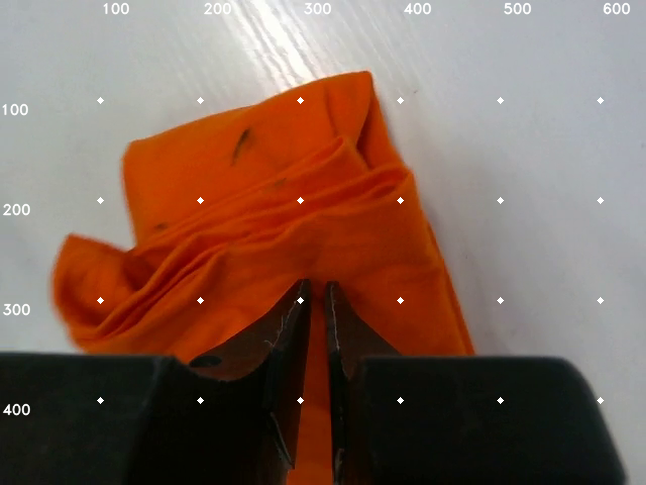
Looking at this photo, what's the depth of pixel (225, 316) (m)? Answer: The camera is separated from pixel (225, 316) by 0.145 meters.
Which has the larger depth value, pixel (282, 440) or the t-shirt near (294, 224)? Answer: Seen from the camera, of pixel (282, 440) and the t-shirt near (294, 224) the further one is the t-shirt near (294, 224).
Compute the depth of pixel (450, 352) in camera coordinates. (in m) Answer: The depth at pixel (450, 352) is 0.148 meters.
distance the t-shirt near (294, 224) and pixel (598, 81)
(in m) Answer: The distance of the t-shirt near (294, 224) from pixel (598, 81) is about 0.141 meters.
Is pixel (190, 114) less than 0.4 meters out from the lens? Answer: yep
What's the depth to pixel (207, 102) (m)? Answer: Along the camera's viewing axis, pixel (207, 102) is 0.185 meters out.
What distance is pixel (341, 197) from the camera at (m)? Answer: Pixel (341, 197) sits 0.135 meters from the camera.
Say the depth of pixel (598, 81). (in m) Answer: Pixel (598, 81) lies at roughly 0.164 meters from the camera.
